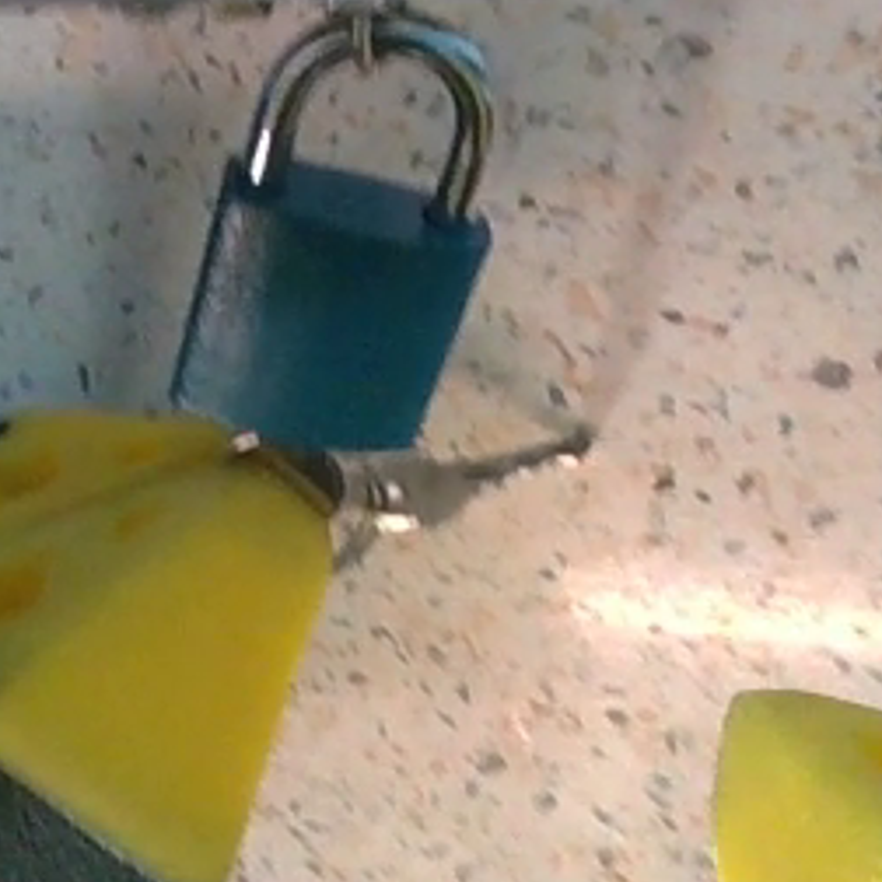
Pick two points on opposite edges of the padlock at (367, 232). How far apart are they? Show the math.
True size ≈ 2.5 cm
Opposite edges: (220, 180), (477, 272)
Size in the image = √((477 − 220)² + (272 − 180)²) = 273 px
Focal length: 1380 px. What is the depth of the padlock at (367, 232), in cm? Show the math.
Depth = focal length × true size / size in the image = 1380 × 2.5 / 273 = 12.6 cm
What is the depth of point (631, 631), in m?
0.161
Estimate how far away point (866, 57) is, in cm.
13.3
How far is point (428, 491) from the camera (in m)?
0.170
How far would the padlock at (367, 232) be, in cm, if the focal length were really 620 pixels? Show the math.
Depth = focal length × true size / size in the image = 620 × 2.5 / 273 = 5.7 cm
